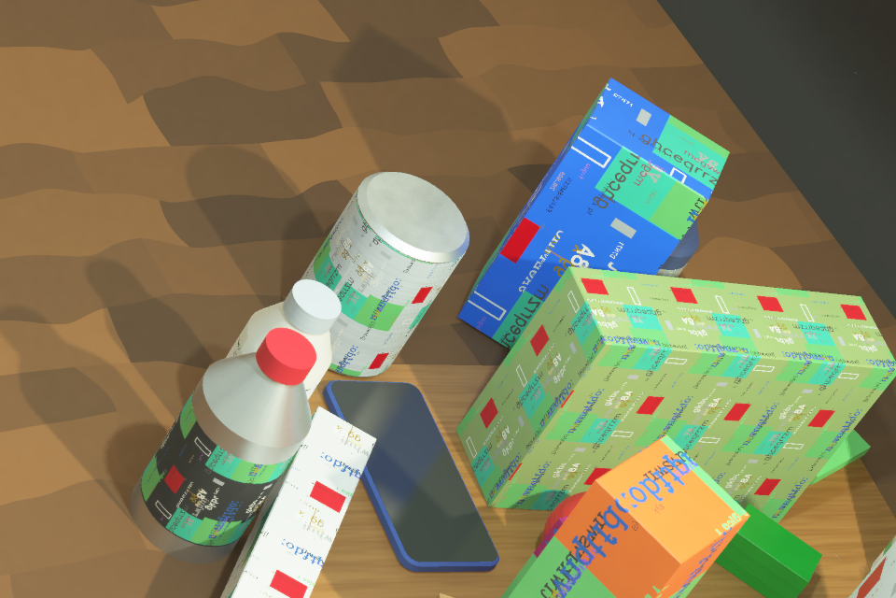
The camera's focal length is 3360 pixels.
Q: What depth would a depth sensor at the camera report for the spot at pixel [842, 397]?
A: 2.04 m.
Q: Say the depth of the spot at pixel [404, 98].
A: 2.26 m.
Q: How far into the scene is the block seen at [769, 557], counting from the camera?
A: 2.05 m.
